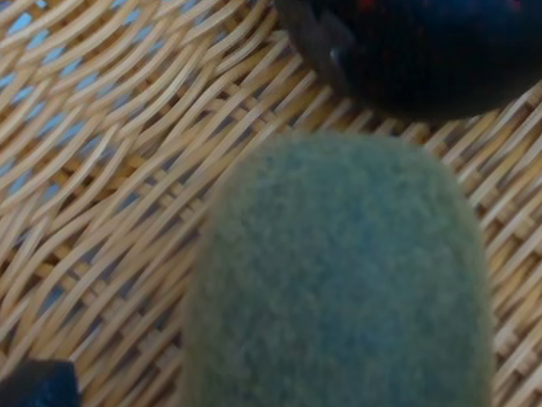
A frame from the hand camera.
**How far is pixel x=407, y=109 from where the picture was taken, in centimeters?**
Approx. 16.5 cm.

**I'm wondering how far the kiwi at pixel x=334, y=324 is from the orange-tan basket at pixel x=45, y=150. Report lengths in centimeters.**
Approx. 7.4 cm.

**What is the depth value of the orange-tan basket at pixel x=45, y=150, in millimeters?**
Approx. 176 mm.

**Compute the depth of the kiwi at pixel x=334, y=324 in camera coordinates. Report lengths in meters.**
Approx. 0.133 m.

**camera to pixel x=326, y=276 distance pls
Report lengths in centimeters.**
Approx. 13.5 cm.

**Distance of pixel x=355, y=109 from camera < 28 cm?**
Yep.

